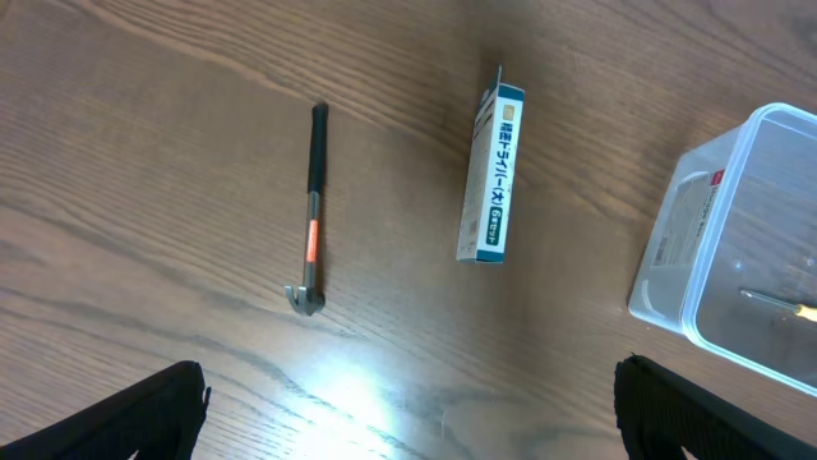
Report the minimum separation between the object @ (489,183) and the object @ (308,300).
Around 111 millimetres.
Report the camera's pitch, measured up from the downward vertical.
Around 6°.
